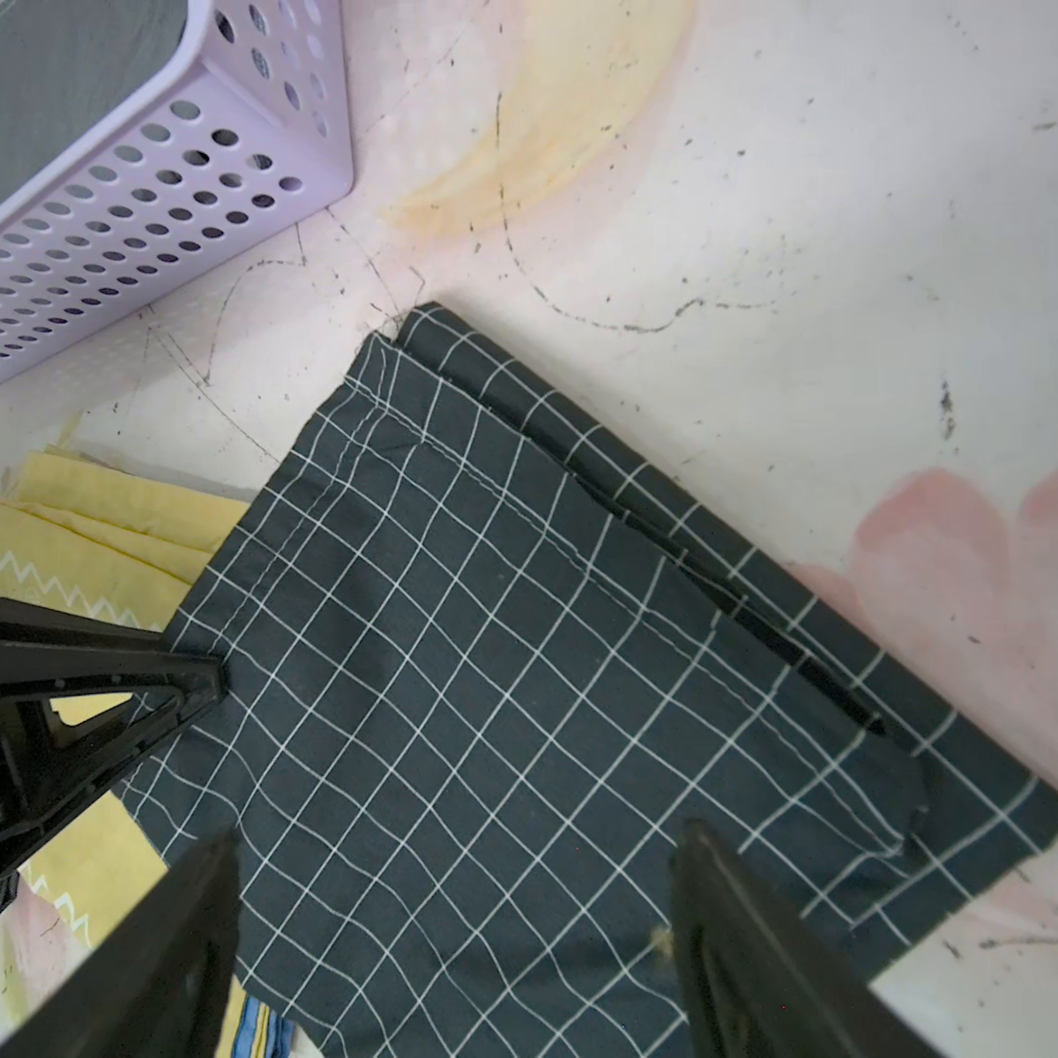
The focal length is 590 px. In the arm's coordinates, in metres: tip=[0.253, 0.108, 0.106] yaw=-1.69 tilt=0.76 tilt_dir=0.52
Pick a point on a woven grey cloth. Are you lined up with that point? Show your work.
Woven grey cloth: at (530, 670)
Going straight down, the gripper lands at: (603, 742)
Offset right in the picture ≈ -0.022 m
Offset up in the picture ≈ 0.018 m
Picture right, in the arm's axes = (cos(yaw), sin(yaw)) = (cos(-1.69), sin(-1.69)) = (-0.119, -0.993)
Picture up, in the arm's axes = (-sin(yaw), cos(yaw)) = (0.993, -0.119)
Move = offset right × picture right + offset up × picture up = -0.022 × (-0.119, -0.993) + 0.018 × (0.993, -0.119) = (0.020, 0.020) m
New position = tip + move = (0.253, 0.108) + (0.020, 0.020) = (0.273, 0.128) m
Length of the move = √(0.020² + 0.020²) = 0.028 m
Lined up (within 0.02 m)? 0.028 ≥ 0.02, so no
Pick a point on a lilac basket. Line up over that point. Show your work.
Lilac basket: at (219, 156)
Going straight down, the gripper lands at: (603, 742)
Offset right in the picture ≈ -0.116 m
Offset up in the picture ≈ 0.180 m
Picture right, in the arm's axes = (cos(yaw), sin(yaw)) = (cos(-1.69), sin(-1.69)) = (-0.119, -0.993)
Picture up, in the arm's axes = (-sin(yaw), cos(yaw)) = (0.993, -0.119)
Move = offset right × picture right + offset up × picture up = -0.116 × (-0.119, -0.993) + 0.180 × (0.993, -0.119) = (0.193, 0.094) m
New position = tip + move = (0.253, 0.108) + (0.193, 0.094) = (0.446, 0.202) m
Length of the move = √(0.193² + 0.094²) = 0.215 m
Lined up before moving (within 0.02 m)? 0.215 ≥ 0.02, so no
